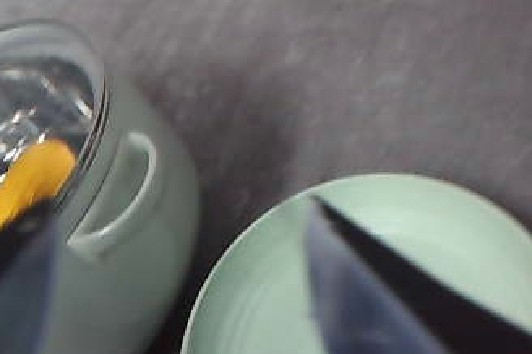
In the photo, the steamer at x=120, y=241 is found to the left of the gripper.
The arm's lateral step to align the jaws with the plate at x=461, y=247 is 14.7 centimetres right.
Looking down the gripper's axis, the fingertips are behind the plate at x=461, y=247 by 21.1 centimetres.
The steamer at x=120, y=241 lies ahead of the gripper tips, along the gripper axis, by 20.4 centimetres.
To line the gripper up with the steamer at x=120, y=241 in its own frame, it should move 3.1 centimetres left and 14.3 centimetres down.
